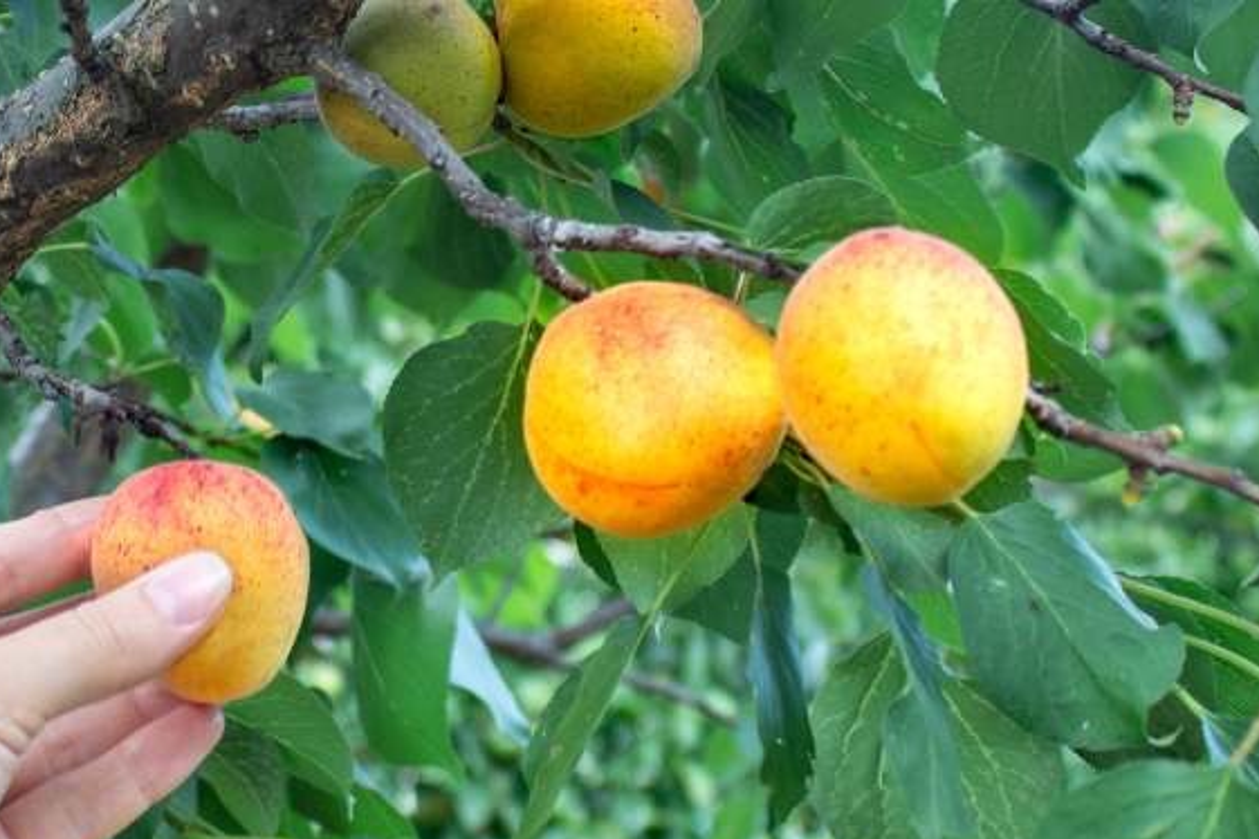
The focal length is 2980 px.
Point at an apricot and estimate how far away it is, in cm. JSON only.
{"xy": [903, 366], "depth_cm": 53.2}
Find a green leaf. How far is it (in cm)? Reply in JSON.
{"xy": [777, 665], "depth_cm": 71.9}
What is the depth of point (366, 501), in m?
0.837
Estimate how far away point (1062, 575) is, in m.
0.590
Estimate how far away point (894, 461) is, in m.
0.538
